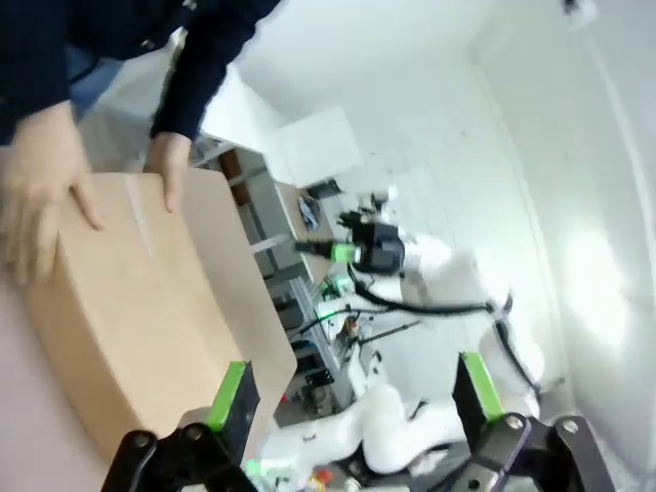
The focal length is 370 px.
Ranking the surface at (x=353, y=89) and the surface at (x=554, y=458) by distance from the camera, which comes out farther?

It's the surface at (x=353, y=89).

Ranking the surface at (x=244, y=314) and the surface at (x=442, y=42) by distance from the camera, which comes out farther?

It's the surface at (x=442, y=42).

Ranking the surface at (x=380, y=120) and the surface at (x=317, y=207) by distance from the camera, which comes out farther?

It's the surface at (x=380, y=120).

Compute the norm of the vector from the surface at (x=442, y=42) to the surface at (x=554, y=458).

It's about 3.24 m.

